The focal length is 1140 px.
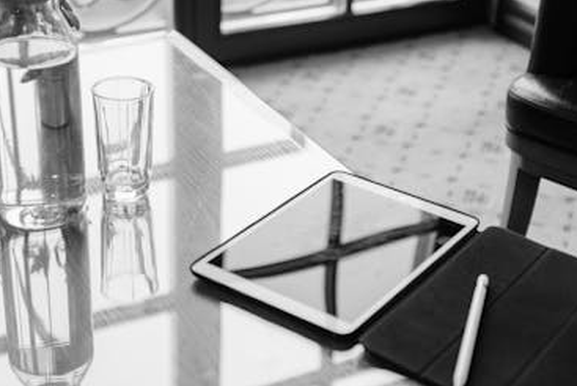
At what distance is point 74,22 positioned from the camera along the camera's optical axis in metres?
1.36

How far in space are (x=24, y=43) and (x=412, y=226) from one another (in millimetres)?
431

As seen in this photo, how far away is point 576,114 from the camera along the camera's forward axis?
1.65 metres

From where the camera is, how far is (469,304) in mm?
1035

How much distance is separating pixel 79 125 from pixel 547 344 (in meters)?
0.51

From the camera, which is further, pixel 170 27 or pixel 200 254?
pixel 170 27

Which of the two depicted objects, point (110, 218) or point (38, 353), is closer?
point (38, 353)

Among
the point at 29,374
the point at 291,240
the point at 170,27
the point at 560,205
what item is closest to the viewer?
the point at 29,374

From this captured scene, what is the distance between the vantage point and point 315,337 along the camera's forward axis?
1017 mm

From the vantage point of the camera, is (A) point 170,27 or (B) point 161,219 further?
(A) point 170,27

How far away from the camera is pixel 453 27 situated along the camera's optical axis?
3.18m

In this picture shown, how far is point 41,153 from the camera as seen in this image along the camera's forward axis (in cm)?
114

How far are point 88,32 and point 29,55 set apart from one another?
5.23 feet

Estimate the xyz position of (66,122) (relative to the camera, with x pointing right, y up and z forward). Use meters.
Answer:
(-0.22, 0.07, 1.13)

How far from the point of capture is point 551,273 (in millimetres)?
1081

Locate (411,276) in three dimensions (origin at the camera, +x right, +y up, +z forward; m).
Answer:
(0.12, -0.08, 1.09)

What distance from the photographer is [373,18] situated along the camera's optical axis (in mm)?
3029

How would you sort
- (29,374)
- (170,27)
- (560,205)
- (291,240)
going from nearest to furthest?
(29,374) < (291,240) < (560,205) < (170,27)

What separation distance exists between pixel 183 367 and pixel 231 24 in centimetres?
195

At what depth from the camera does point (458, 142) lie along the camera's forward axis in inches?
100

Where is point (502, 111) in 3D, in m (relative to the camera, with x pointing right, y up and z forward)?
(0.51, 0.20, 2.69)

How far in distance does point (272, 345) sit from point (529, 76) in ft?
2.95

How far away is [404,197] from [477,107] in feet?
5.04
